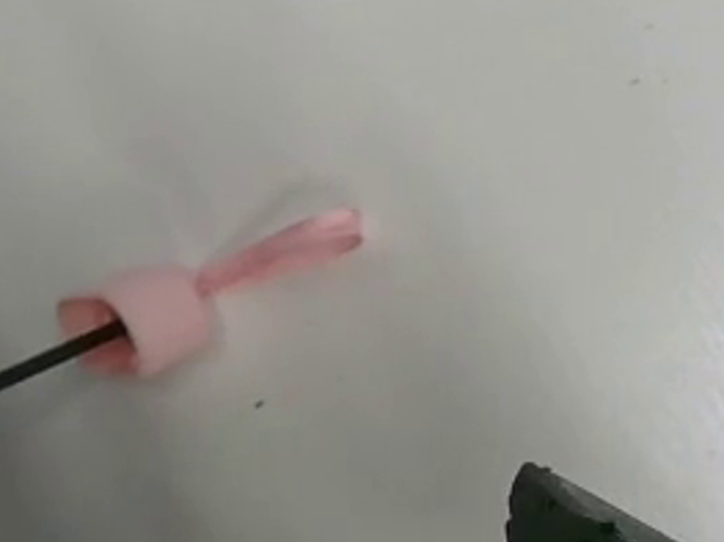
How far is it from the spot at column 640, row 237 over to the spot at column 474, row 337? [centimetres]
5.1 cm
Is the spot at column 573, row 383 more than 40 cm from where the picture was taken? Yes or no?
No.
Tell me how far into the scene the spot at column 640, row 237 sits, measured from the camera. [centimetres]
Maybe 30.1 cm.
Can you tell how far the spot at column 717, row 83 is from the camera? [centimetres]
Estimated at 30.1 cm.
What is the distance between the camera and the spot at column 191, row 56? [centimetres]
Around 34.1 cm.
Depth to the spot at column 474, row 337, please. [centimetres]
Around 30.8 cm.
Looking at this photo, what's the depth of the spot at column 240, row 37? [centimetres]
33.7 cm from the camera.
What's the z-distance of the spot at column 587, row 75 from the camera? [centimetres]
31.0 cm, roughly.
